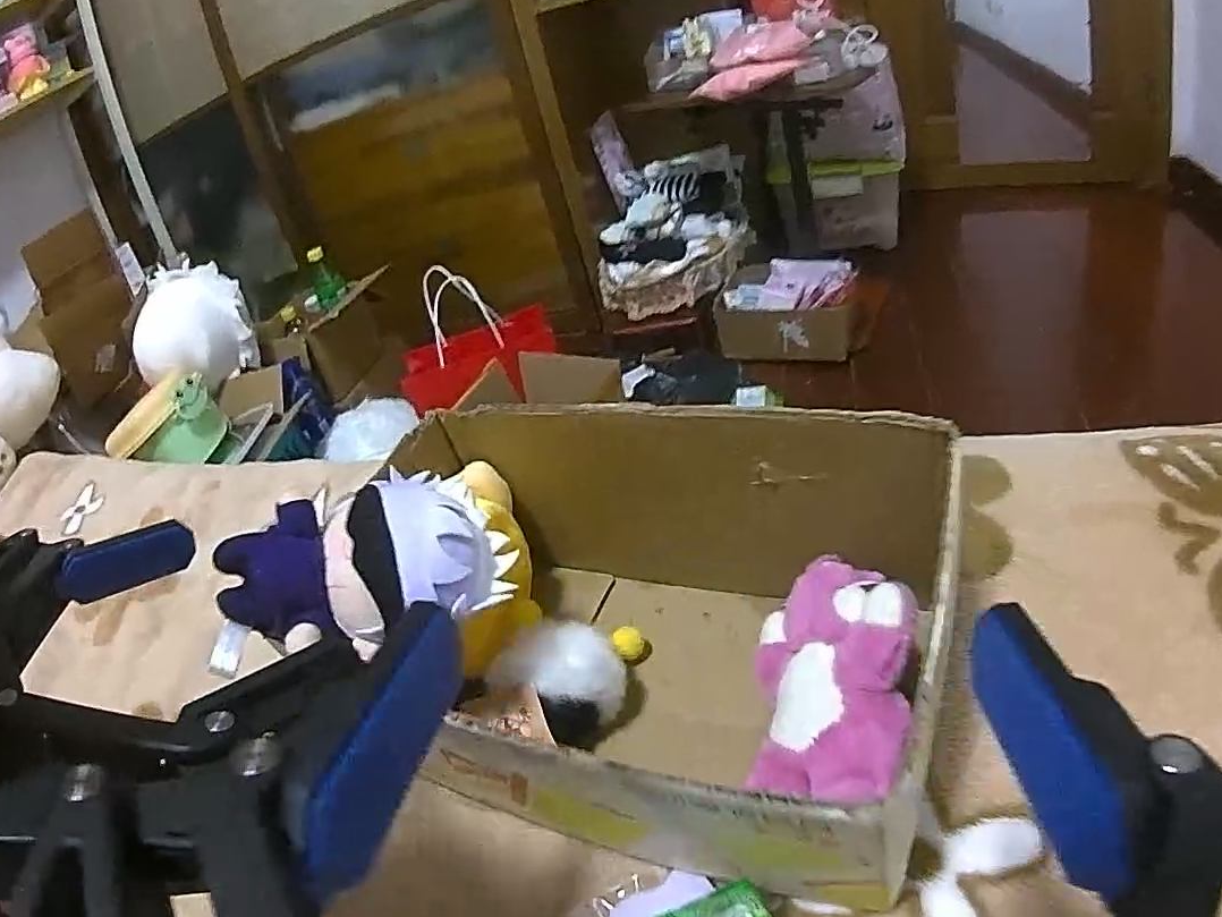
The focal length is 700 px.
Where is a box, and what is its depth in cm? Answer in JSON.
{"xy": [816, 334], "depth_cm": 119.1}
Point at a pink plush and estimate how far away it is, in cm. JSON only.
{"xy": [834, 651], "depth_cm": 24.2}
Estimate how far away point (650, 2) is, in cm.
122.4
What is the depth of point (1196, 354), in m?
1.113
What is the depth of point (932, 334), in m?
1.290
